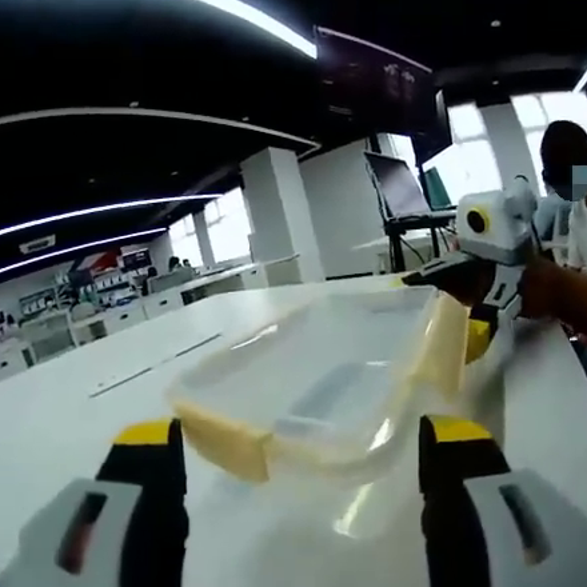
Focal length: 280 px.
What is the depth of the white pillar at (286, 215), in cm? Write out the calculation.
Real size ≈ 104.6 cm
Edge pixels: (250, 224), (310, 210)
Size in the image = √((310 − 250)² + (224 − 210)²) = 62 px
Distance = focal length × real size / size in the image = 280 × 104.6 / 62 = 472.4 cm
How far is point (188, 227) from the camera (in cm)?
574.2
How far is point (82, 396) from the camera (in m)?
0.34
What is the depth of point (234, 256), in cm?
574.9
